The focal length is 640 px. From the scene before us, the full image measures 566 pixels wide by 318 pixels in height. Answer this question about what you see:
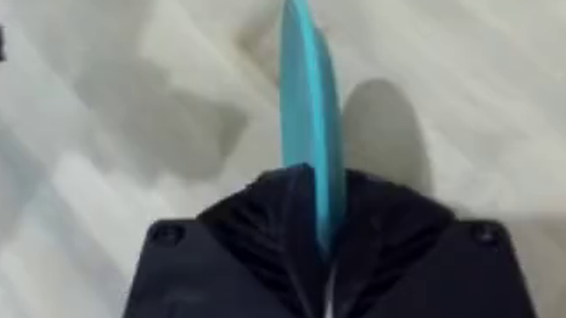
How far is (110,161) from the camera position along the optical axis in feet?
1.284

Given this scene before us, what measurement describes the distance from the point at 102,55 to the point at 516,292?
329mm

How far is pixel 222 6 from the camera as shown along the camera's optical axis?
38.3 centimetres

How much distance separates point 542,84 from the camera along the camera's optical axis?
0.327m

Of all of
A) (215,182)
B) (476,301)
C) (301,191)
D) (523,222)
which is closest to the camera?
(476,301)

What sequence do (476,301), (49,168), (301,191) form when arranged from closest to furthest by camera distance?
(476,301) < (301,191) < (49,168)

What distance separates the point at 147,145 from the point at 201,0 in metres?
0.093

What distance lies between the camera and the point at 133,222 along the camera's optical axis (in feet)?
1.254

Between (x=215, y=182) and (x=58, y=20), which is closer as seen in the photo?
(x=215, y=182)

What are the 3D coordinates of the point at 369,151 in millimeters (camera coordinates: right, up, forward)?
(48, 4, 348)

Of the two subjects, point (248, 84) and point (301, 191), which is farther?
point (248, 84)

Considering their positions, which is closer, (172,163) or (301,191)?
(301,191)

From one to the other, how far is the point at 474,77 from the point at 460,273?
0.223 metres

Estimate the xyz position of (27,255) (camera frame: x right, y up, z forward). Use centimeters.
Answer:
(-15.4, -5.8, 39.9)

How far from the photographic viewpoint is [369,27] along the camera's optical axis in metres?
0.356

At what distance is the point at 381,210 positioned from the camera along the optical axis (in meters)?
0.163

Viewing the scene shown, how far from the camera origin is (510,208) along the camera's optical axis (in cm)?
32.5

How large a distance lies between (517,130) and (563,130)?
23 mm

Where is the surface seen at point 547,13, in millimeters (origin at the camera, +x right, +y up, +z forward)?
(141, 78, 330)

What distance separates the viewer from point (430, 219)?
0.156m

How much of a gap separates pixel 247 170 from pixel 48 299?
14.3cm

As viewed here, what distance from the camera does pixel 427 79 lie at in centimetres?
34.4

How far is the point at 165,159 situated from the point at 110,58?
0.245ft
